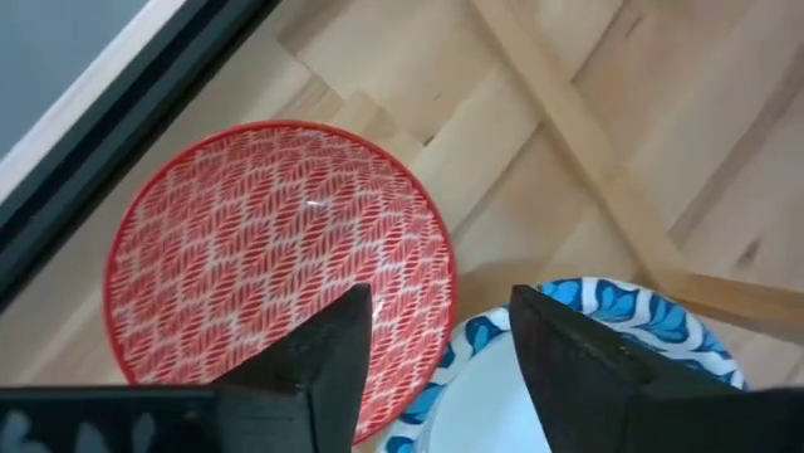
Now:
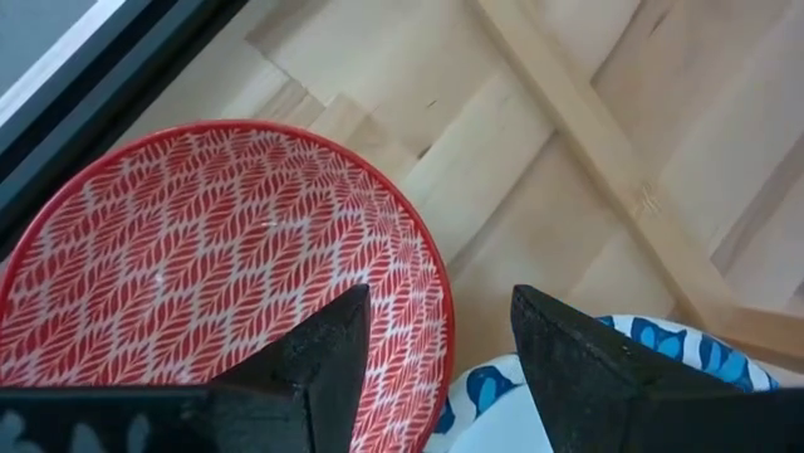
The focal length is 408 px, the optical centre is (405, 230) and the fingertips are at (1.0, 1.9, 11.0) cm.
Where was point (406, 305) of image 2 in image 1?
[416, 269]
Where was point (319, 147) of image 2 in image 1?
[351, 143]
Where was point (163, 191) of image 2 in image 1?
[219, 175]
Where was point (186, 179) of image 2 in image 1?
[237, 165]
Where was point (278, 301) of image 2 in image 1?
[308, 266]
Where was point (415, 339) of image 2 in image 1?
[423, 295]
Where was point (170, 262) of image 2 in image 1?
[219, 233]
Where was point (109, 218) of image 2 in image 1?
[180, 197]
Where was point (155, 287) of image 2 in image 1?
[207, 253]
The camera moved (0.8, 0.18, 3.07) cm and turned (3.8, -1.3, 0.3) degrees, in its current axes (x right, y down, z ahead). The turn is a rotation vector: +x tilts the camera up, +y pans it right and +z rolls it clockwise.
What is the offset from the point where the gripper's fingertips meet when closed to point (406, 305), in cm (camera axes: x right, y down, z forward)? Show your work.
Match in image 1: (416, 269)
Lens distortion: small
Corrected for the turn = (416, 269) rotated by (-3.8, 1.3, -0.3) degrees = (426, 296)
Disparity in x = 426 - 406 = 20 px
Pixels from centre = 426 - 405 = 21 px
Depth = (focal length * move right - pixels from centre * move ahead) / disparity = (408 * 0.8 - 21 * 3.07) / 20 = (326.4 - 64.47) / 20 = 261.93 / 20 = 13.1 cm
Right of the camera = (x - centre x) * depth / focal length = (406 - 405) * 13.1 / 408 = 0.0 cm
Down from the camera = (y - centre y) * depth / focal length = (305 - 230) * 13.1 / 408 = 2.4 cm
From the fingertips = (right, down, depth) - fingertips = (0.0, 2.4, 13.1) - (1.0, 1.9, 11.0) = (-1.0, 0.5, 2.1) cm
If I closed now, would that point be between the fingertips? no
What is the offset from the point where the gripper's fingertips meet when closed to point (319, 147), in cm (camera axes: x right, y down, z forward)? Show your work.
Match in image 1: (351, 143)
Lens distortion: small
Corrected for the turn = (351, 143) rotated by (-3.8, 1.3, -0.3) degrees = (361, 171)
Disparity in x = 361 - 319 = 42 px
Pixels from centre = 361 - 405 = -44 px
Depth = (focal length * move right - pixels from centre * move ahead) / disparity = (408 * 0.8 - (-44) * 3.07) / 42 = (326.4 - (-135.08)) / 42 = 461.48 / 42 = 11.0 cm
Right of the camera = (x - centre x) * depth / focal length = (319 - 405) * 11.0 / 408 = -2.3 cm
Down from the camera = (y - centre y) * depth / focal length = (147 - 230) * 11.0 / 408 = -2.2 cm
From the fingertips = (right, down, depth) - fingertips = (-2.3, -2.2, 11.0) - (1.0, 1.9, 11.0) = (-3.3, -4.1, 0.0) cm
If I closed now, would that point be between the fingertips? no
